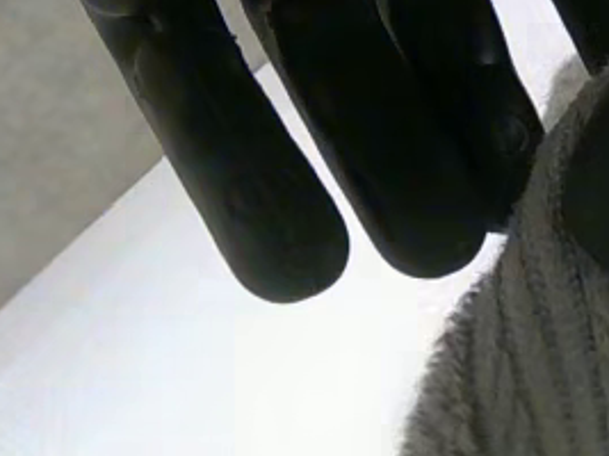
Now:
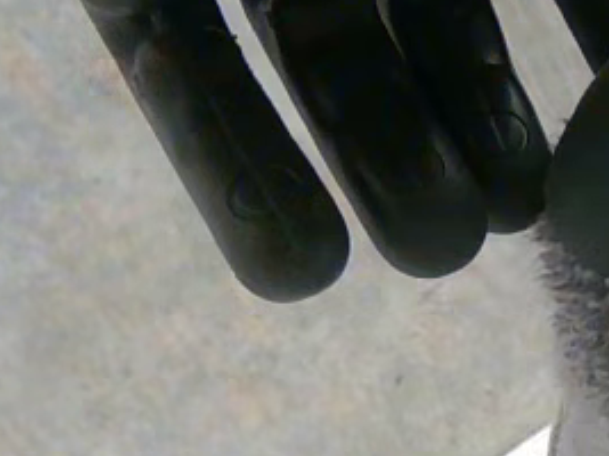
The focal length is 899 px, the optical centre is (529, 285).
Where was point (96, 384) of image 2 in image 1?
out of view
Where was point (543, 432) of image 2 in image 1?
hidden
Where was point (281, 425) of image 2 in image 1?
[30, 55]
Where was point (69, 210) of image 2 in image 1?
out of view
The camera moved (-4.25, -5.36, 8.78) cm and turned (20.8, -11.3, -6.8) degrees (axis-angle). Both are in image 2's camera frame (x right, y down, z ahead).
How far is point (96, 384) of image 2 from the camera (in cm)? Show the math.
In image 1: out of view, so can't triangulate
Depth ≈ 65.4 cm
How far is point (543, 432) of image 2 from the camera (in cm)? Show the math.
In image 1: hidden, so can't triangulate
Depth ≈ 72.3 cm
